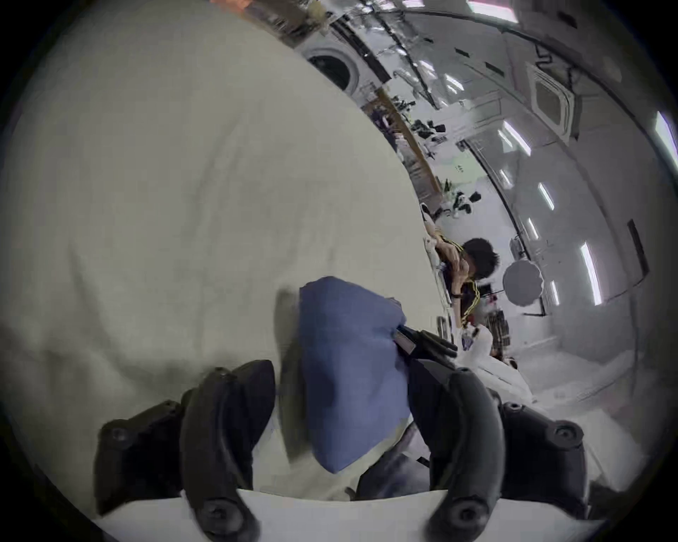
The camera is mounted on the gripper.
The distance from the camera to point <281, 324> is 15.1 centimetres.
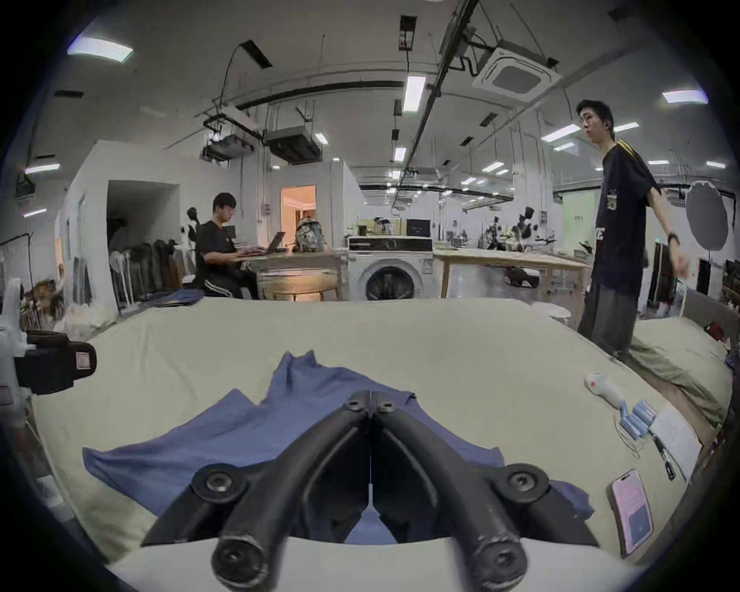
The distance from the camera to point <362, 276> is 152.4 centimetres.
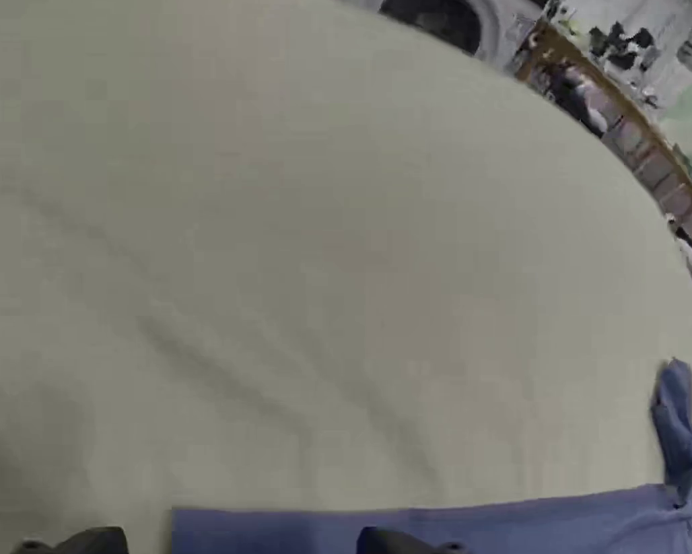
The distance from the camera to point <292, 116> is 26.7 centimetres.
